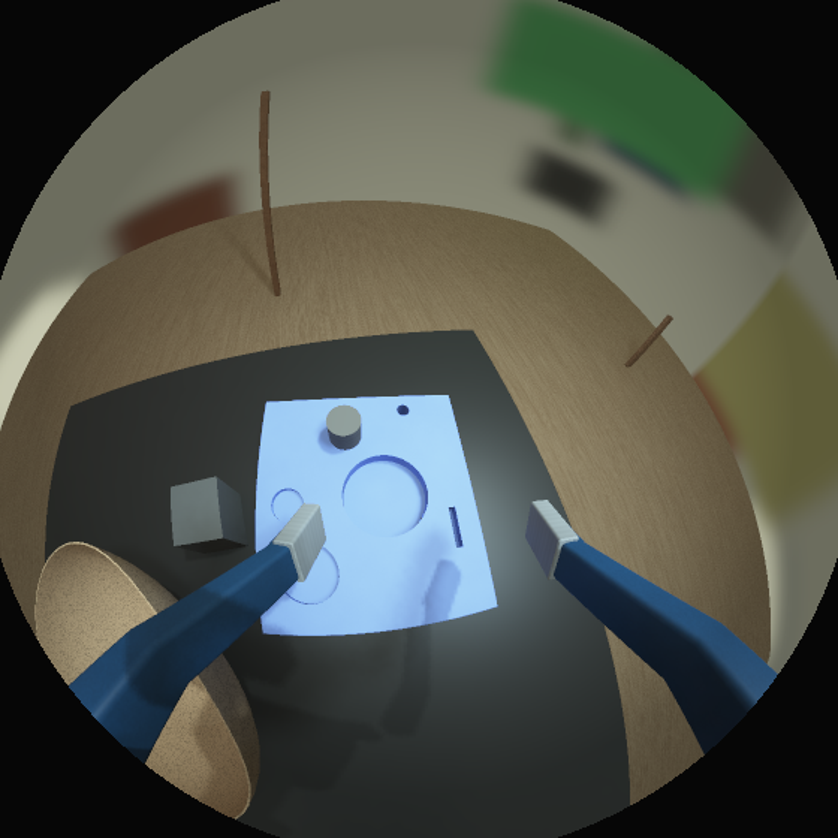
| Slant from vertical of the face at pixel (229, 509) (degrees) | 0 |
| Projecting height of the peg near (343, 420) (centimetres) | 2 |
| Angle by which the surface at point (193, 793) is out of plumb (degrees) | 16 |
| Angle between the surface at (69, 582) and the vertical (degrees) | 15 |
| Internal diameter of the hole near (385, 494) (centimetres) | 5 |
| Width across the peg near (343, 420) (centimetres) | 2 |
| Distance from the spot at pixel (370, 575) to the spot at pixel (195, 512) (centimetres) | 11 |
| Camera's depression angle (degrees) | 57 |
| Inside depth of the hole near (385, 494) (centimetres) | 1 |
